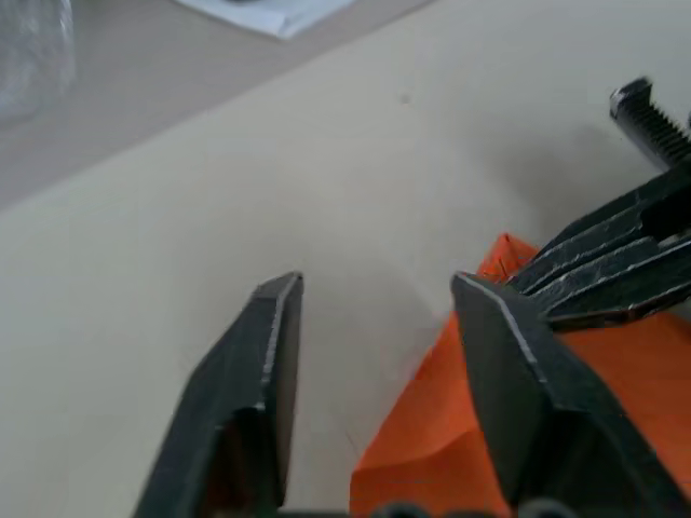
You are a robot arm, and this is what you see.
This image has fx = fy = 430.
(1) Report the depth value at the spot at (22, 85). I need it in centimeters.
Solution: The camera is separated from the spot at (22, 85) by 26.8 cm.
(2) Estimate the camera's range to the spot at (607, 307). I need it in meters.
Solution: The spot at (607, 307) is at a depth of 0.112 m.
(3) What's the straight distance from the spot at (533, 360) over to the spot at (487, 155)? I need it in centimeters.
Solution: The distance separating the spot at (533, 360) and the spot at (487, 155) is roughly 15.4 cm.
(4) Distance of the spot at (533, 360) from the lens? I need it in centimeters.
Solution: The spot at (533, 360) appears at a camera distance of 6.4 cm.
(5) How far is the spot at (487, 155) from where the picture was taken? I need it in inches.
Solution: The spot at (487, 155) lies at roughly 7.8 in from the camera.
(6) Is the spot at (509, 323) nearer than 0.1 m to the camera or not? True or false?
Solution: true
